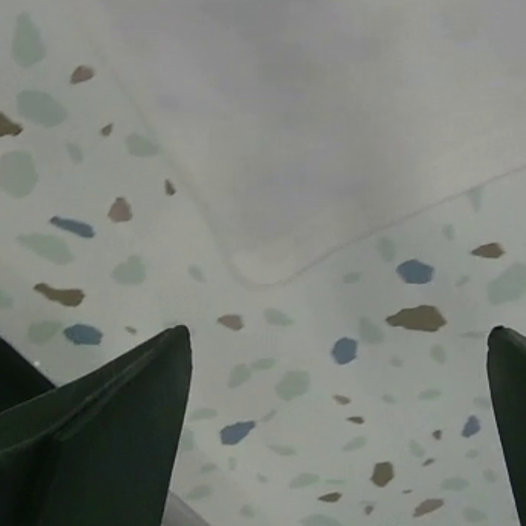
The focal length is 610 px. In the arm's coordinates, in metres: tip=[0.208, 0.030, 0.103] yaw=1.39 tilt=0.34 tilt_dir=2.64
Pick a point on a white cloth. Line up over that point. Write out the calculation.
White cloth: at (347, 55)
Going straight down, the gripper lands at: (313, 184)
Error right in the image ≈ 0.013 m
Error up in the image ≈ 0.048 m
Image right, in the arm's axes = (cos(yaw), sin(yaw)) = (cos(1.39), sin(1.39)) = (0.180, 0.984)
Image up, in the arm's axes = (-sin(yaw), cos(yaw)) = (-0.984, 0.180)
Move = error right × image right + error up × image up = 0.013 × (0.180, 0.984) + 0.048 × (-0.984, 0.180) = (-0.045, 0.021) m
Target = tip + move = (0.208, 0.030) + (-0.045, 0.021) = (0.163, 0.051) m
Distance to move = √((-0.045)² + 0.021²) = 0.050 m
Lined up already (within 0.02 m)? 0.050 ≥ 0.02, so no
